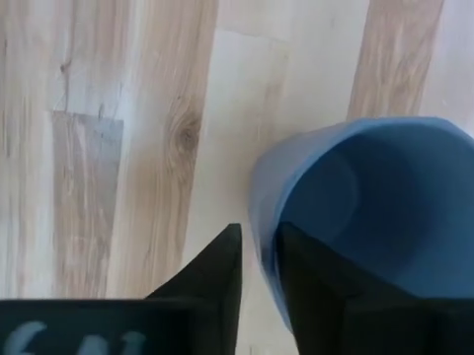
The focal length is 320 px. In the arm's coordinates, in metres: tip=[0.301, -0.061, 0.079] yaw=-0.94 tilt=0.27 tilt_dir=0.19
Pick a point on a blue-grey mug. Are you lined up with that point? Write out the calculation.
Blue-grey mug: pixel (388, 185)
Going straight down, the gripper lands at: (225, 193)
Offset right in the image ≈ 0.080 m
Offset up in the image ≈ 0.010 m
Image right, in the arm's axes = (cos(yaw), sin(yaw)) = (cos(-0.94), sin(-0.94)) = (0.590, -0.808)
Image up, in the arm's axes = (-sin(yaw), cos(yaw)) = (0.808, 0.590)
Move = offset right * image right + offset up * image up = 0.080 * (0.590, -0.808) + 0.010 * (0.808, 0.590) = (0.055, -0.059) m
New position = tip + move = (0.301, -0.061) + (0.055, -0.059) = (0.356, -0.120) m
Distance to move = sqrt(0.055^2 + (-0.059)^2) = 0.081 m
Lined up (within 0.02 m)? 0.081 >= 0.02, so no
